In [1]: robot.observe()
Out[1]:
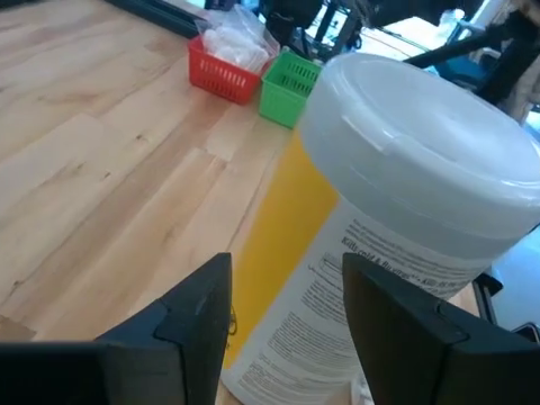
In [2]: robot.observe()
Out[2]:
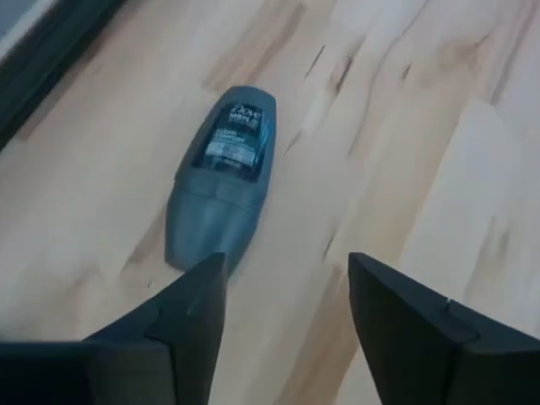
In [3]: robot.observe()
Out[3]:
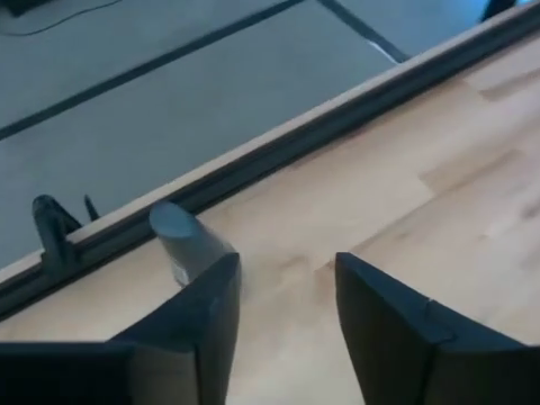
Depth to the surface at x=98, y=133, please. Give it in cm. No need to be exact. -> 166 cm
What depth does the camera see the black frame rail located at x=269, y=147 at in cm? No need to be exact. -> 33 cm
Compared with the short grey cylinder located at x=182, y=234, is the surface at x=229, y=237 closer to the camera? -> nope
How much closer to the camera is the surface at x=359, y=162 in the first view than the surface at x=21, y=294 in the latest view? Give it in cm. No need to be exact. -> 15 cm
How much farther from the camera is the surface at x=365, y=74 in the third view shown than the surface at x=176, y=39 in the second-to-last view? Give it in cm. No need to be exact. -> 145 cm
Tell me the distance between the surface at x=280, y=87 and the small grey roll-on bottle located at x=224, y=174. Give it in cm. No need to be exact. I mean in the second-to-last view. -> 9 cm
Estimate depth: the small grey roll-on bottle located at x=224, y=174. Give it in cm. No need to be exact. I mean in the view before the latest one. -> 17 cm
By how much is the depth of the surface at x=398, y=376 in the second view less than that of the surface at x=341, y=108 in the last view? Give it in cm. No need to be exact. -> 27 cm
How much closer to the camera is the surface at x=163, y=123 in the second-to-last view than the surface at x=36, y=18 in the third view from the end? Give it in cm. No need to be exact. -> 31 cm
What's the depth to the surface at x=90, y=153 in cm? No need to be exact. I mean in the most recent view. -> 160 cm
